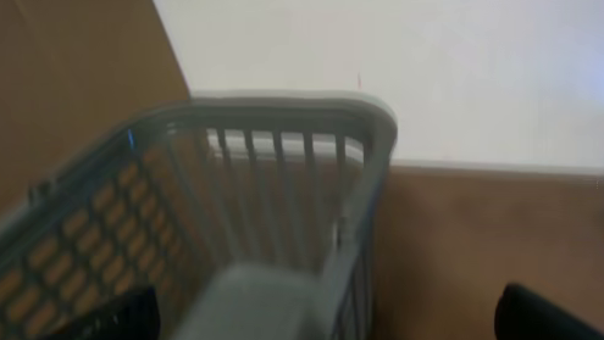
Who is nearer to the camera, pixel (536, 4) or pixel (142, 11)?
pixel (536, 4)
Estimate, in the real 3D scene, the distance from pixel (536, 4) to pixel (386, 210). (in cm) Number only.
36
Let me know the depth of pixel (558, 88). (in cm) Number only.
54
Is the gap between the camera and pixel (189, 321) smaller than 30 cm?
no
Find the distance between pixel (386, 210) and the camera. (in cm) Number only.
63
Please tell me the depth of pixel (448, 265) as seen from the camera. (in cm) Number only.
53
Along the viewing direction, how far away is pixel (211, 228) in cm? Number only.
50
